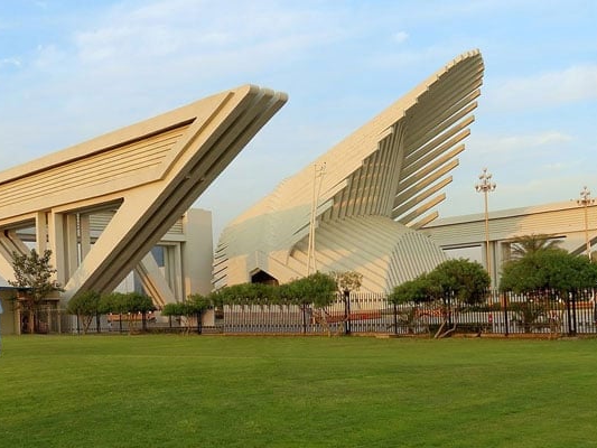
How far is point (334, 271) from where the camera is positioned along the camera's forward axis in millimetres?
46478

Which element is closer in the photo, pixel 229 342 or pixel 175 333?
pixel 229 342

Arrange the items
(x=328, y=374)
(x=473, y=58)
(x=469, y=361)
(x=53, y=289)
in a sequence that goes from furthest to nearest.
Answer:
(x=473, y=58)
(x=53, y=289)
(x=469, y=361)
(x=328, y=374)

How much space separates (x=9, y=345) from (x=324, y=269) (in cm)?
2468

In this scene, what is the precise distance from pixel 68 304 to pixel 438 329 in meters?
21.7

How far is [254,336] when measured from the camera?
29616mm

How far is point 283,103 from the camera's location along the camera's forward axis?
34.5 meters

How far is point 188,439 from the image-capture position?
23.7 ft

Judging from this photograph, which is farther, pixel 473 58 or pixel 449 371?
pixel 473 58

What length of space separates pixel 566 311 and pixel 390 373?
14154 millimetres

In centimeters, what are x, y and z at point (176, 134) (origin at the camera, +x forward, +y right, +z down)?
(3679, -578, -421)

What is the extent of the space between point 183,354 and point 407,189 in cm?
3888

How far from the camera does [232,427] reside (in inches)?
305

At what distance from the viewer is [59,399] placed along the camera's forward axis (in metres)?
9.34

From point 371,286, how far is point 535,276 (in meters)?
23.6

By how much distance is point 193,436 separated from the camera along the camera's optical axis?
24.1ft

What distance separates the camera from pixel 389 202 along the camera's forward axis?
180 feet

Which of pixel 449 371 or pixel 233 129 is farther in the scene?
pixel 233 129

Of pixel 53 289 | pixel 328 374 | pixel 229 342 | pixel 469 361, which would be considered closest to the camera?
pixel 328 374

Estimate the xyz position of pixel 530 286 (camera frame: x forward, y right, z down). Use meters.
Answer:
(23.78, 6.97, 1.87)

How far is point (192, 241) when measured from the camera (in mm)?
62208

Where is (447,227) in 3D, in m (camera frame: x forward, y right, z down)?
(77.31, 14.62, 0.39)

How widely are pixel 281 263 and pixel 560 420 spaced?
41.4m
